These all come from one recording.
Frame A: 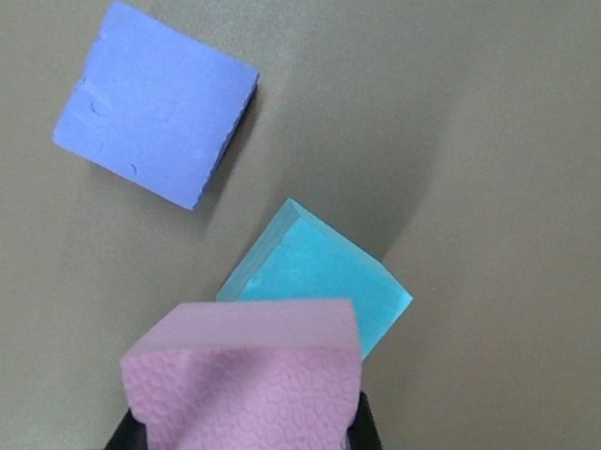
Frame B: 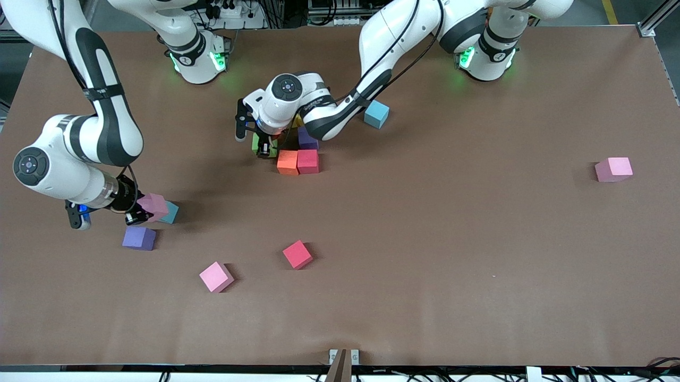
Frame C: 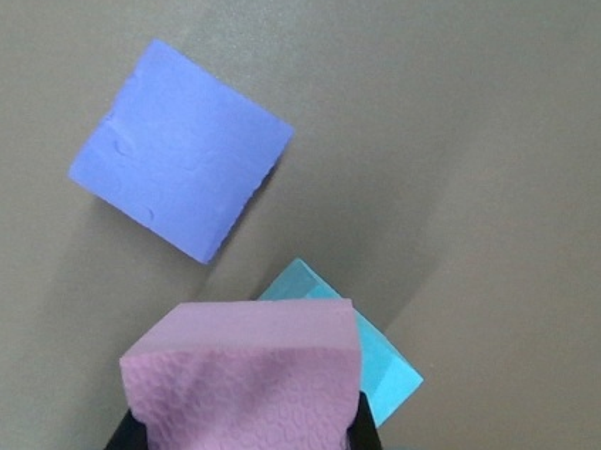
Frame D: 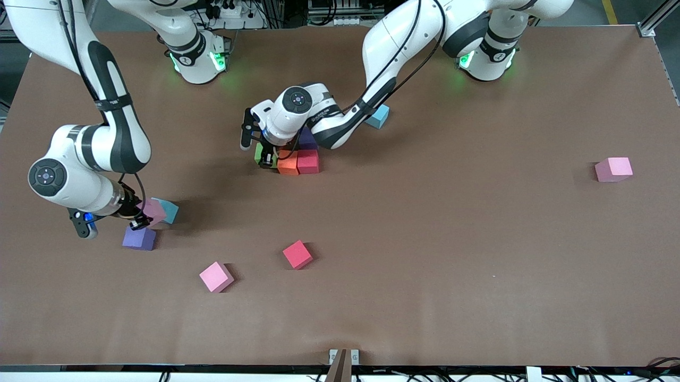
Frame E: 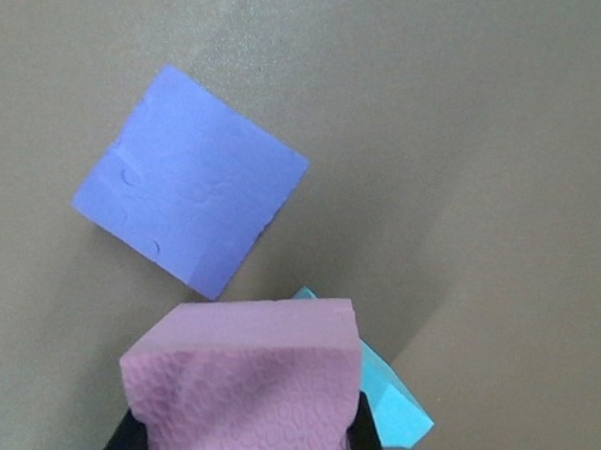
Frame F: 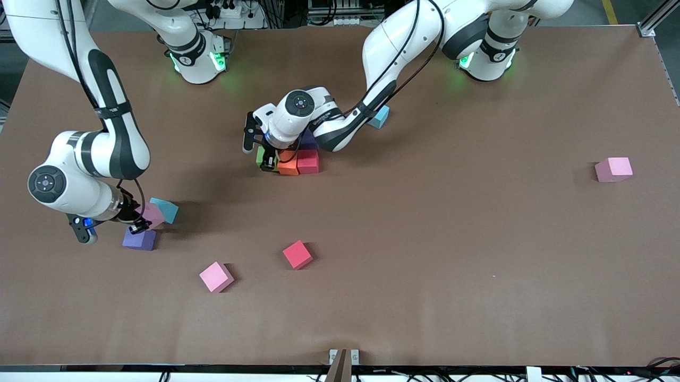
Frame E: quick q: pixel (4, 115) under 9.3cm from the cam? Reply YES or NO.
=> NO
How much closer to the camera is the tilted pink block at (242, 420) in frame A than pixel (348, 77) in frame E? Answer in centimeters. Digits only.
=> 10.9
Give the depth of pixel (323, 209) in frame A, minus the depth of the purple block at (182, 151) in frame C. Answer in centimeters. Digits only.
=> 8.0
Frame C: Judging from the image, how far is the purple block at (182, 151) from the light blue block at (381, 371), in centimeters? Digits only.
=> 11.2
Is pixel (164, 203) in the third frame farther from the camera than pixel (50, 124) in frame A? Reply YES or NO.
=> NO
